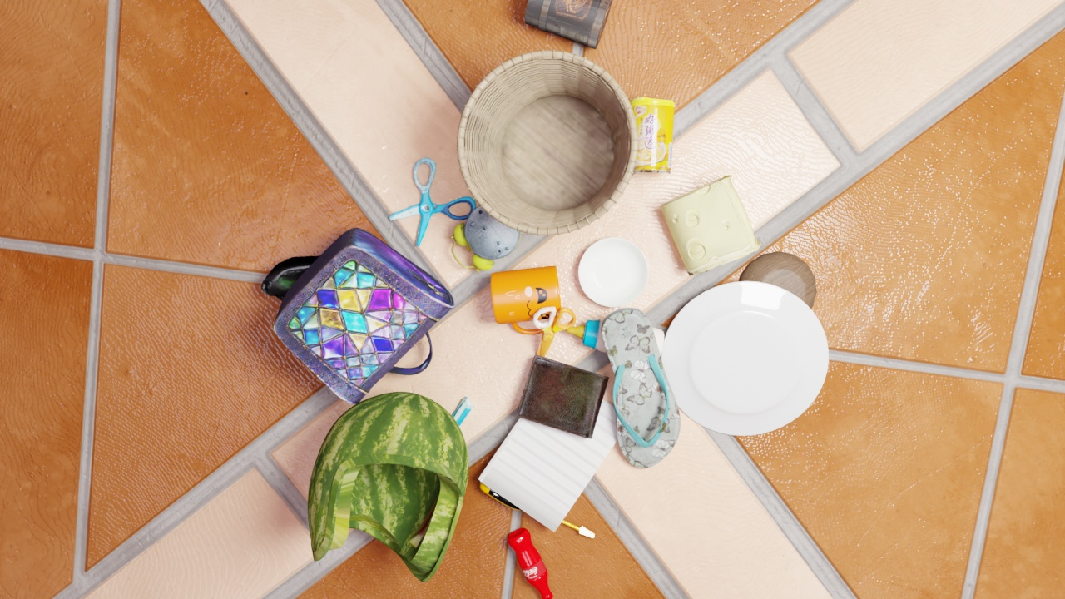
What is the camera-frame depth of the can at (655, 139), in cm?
109.9
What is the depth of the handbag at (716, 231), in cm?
110.2
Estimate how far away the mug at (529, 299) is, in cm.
114.0
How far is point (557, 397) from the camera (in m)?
1.14
